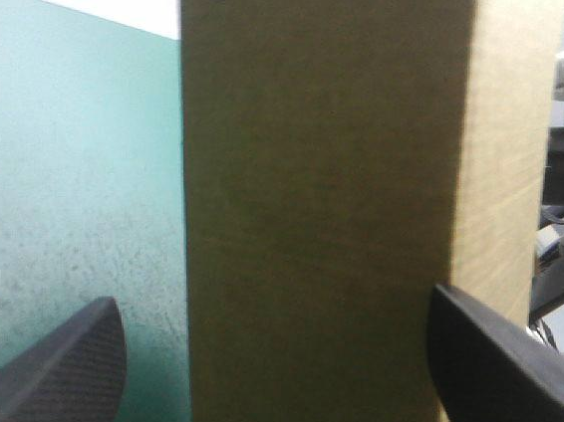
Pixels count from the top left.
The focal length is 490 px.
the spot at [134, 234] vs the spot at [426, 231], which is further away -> the spot at [134, 234]
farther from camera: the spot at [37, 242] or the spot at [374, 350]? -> the spot at [37, 242]
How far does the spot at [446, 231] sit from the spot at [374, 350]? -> 3.8 cm
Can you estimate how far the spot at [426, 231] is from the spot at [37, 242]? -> 34.2 cm
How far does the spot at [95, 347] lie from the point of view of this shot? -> 10.2 cm
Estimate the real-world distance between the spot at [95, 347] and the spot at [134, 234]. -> 36.7 cm
